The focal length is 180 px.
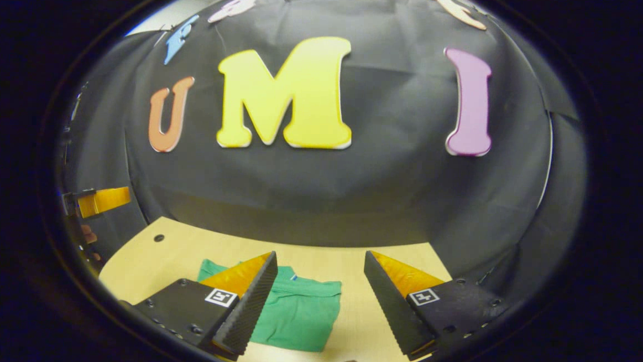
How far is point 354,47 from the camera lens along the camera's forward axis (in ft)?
0.934

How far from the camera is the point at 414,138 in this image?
1.069 ft

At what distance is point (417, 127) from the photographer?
1.036 feet

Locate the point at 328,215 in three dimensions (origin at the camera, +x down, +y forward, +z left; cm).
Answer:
(9.8, 43.5, -1.7)

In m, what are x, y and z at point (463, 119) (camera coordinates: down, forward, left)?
(-0.156, 0.278, -0.321)

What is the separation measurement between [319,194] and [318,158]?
0.308 ft

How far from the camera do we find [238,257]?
439 millimetres

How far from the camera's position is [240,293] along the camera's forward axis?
0.072 metres

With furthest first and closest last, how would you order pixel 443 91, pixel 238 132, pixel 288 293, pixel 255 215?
pixel 255 215 > pixel 238 132 > pixel 288 293 > pixel 443 91

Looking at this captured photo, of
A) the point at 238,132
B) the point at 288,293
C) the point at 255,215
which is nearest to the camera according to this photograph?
the point at 288,293

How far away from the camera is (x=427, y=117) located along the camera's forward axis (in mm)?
302

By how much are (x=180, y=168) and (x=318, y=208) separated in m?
0.464

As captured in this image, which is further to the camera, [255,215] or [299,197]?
[255,215]

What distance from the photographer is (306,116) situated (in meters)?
0.349

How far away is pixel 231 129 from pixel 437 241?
0.715m

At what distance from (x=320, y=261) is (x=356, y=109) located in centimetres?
44.5

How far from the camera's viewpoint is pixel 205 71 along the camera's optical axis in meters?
0.346

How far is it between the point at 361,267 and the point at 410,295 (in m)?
0.422

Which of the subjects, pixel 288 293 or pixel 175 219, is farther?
pixel 175 219

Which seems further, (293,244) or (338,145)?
(293,244)

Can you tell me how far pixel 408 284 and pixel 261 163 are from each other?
39.3 cm

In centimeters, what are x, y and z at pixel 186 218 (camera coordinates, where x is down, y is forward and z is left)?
(16.8, 52.8, 52.6)

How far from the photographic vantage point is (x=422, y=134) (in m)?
0.319
